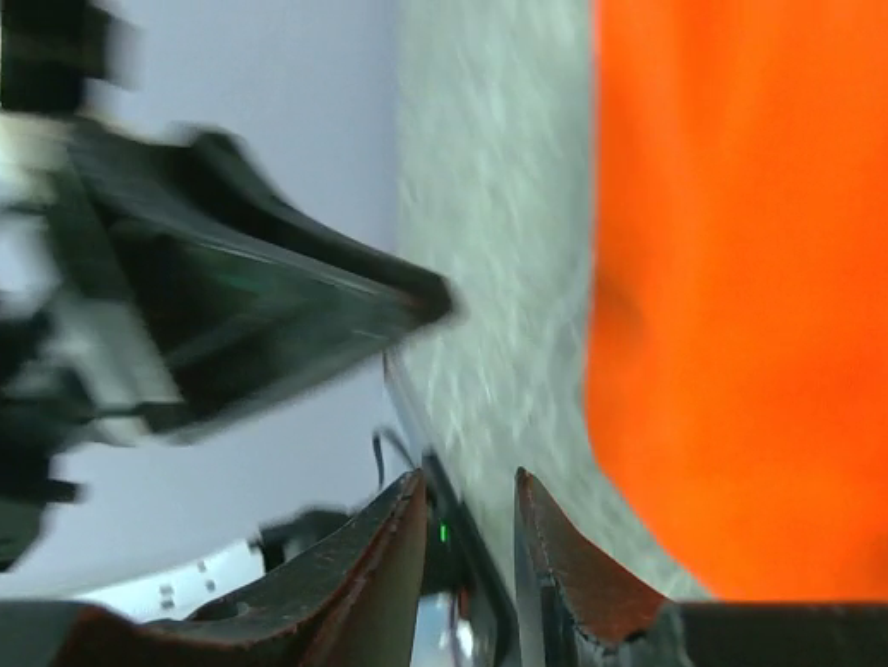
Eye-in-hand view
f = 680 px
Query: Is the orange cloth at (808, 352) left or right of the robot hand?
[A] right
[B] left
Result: [A]
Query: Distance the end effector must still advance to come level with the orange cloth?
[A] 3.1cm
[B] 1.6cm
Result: [B]
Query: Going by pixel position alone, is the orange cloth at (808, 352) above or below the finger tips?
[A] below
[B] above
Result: [B]
